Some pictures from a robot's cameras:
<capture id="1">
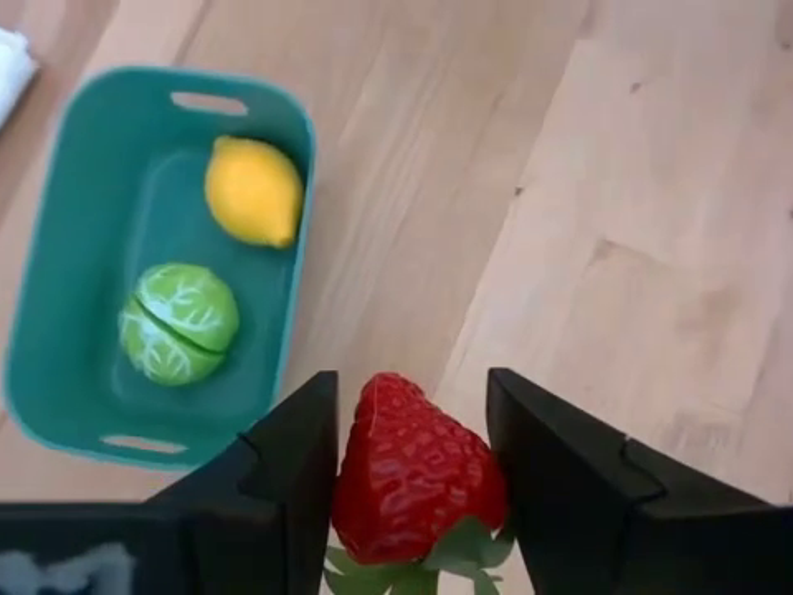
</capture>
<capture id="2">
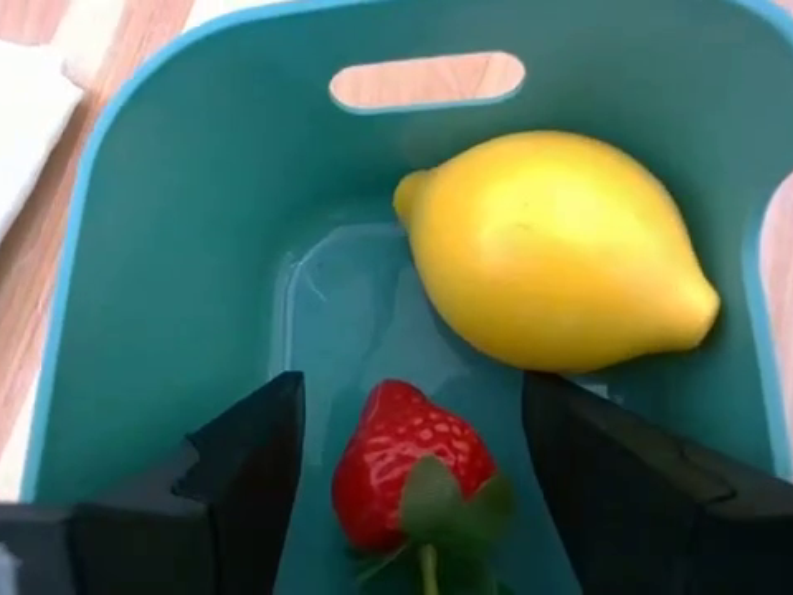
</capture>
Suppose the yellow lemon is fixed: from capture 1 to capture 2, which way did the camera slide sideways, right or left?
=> left
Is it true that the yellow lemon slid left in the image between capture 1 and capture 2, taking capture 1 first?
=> no
